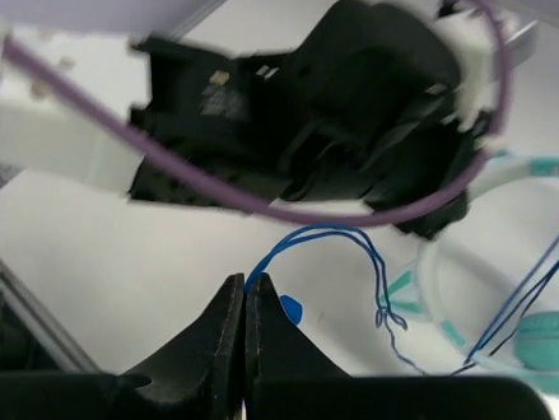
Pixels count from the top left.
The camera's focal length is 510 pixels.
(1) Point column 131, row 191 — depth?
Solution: Maybe 0.25 m.
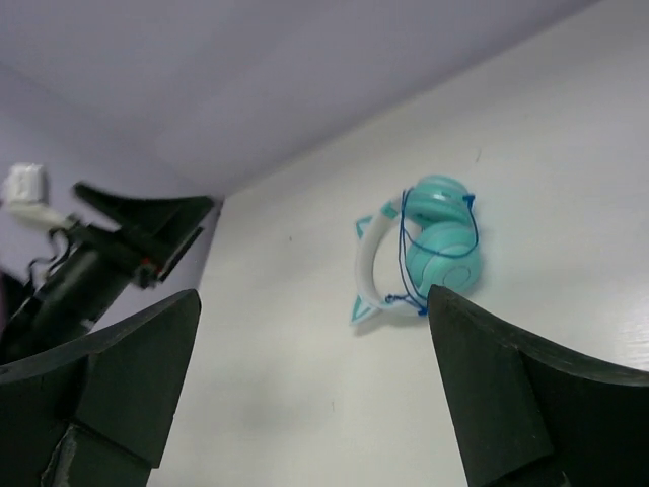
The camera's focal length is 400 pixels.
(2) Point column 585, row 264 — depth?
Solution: Maybe 0.39 m.
